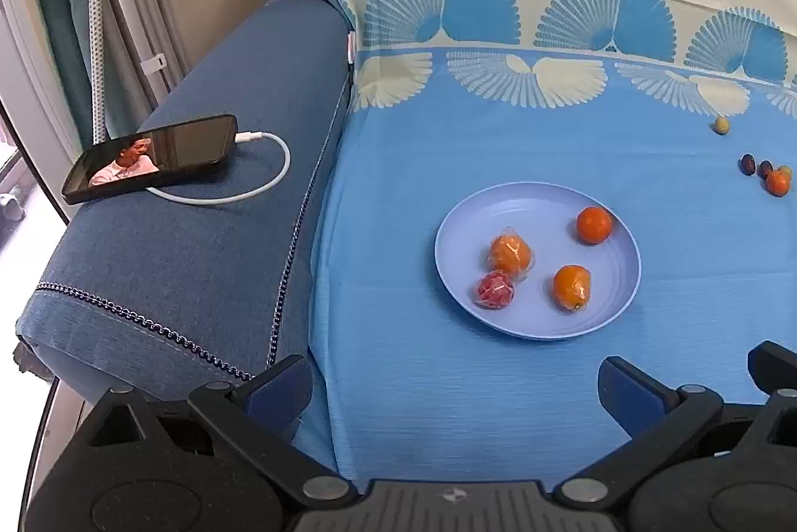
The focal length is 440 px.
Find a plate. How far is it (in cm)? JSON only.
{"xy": [541, 214], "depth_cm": 48.1}
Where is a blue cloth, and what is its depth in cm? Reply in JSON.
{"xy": [433, 396], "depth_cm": 34.9}
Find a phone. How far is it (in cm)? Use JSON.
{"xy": [180, 152], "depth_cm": 30.0}
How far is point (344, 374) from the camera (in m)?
0.354
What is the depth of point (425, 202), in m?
0.509
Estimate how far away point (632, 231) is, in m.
0.475
